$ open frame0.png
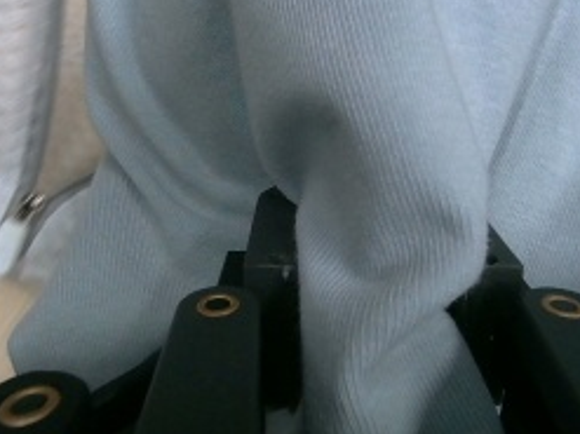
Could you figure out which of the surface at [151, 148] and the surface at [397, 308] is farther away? the surface at [151, 148]
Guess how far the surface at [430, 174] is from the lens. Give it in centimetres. approx. 7.1 cm
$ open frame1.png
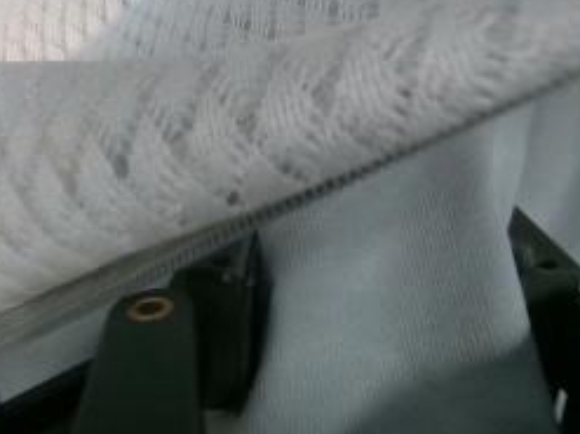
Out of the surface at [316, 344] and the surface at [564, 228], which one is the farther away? the surface at [564, 228]
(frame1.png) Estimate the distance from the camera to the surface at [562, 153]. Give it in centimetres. approx. 12.5 cm
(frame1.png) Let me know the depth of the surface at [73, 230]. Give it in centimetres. approx. 8.5 cm
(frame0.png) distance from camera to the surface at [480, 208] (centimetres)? approx. 7.3 cm
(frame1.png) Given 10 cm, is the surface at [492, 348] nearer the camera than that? yes
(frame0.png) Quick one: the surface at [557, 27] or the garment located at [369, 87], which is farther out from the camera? the surface at [557, 27]
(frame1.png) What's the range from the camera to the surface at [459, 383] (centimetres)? approx. 6.7 cm
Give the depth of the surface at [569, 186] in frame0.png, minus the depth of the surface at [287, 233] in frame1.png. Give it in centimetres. 4.7 cm
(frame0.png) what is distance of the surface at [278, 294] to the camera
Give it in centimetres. approx. 8.3 cm
